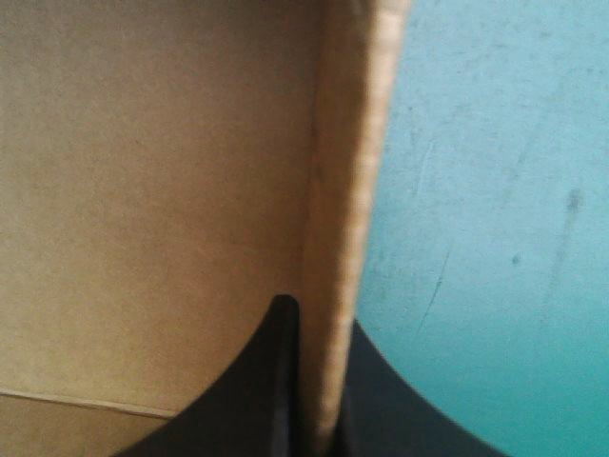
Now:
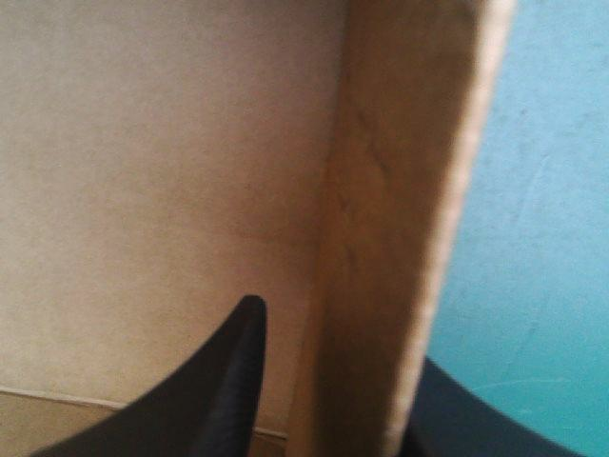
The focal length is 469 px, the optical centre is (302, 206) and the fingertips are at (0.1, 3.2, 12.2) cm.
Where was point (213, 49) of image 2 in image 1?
[200, 65]
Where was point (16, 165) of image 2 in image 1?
[22, 184]
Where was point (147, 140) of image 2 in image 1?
[142, 155]
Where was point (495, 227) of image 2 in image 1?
[400, 200]
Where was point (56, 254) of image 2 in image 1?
[62, 266]
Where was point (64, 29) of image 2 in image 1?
[59, 54]
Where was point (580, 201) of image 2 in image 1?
[462, 174]
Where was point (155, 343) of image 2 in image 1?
[156, 348]
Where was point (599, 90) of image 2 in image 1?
[466, 87]
